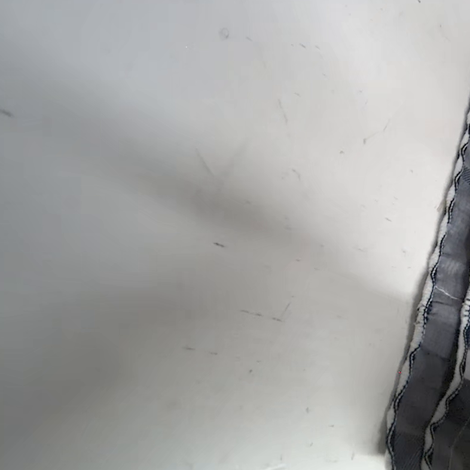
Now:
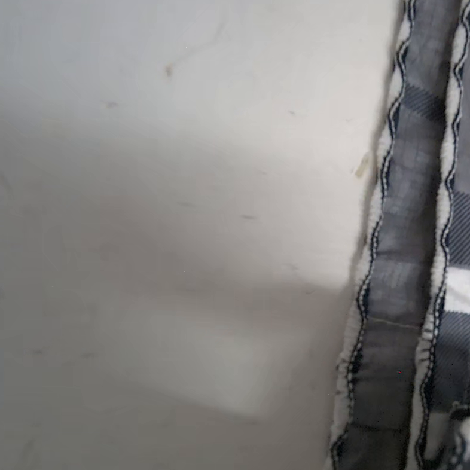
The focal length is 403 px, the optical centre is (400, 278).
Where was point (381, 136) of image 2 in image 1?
[449, 190]
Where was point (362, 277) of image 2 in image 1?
[433, 263]
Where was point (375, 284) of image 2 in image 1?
[440, 270]
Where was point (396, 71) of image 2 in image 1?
[459, 158]
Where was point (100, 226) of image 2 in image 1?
[326, 207]
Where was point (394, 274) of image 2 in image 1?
[450, 266]
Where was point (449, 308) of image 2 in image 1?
out of view
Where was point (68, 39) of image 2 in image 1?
[328, 119]
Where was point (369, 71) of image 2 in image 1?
[447, 157]
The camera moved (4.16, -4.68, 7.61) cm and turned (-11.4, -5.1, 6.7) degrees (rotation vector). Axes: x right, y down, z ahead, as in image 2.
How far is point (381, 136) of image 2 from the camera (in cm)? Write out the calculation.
Same point in image 1: (449, 190)
Lens distortion: small, but non-square pixels can throw off triangulation
Depth by eye ≈ 11.6 cm
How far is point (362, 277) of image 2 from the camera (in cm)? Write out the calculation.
Same point in image 1: (433, 263)
Lens distortion: small
Without the rotation = (433, 263) rotated by (11.4, 5.1, -6.7) degrees = (464, 174)
Disparity in y = 174 - 277 = -103 px
Pixels from centre = 174 - 278 = -104 px
Depth = (focal length * move down - pixels from centre * move ahead) / disparity = (403 * (-4.68) - (-104) * 7.61) / (-103) = (-1886.04 - (-791.44)) / (-103) = -1094.6 / (-103) = 10.6 cm
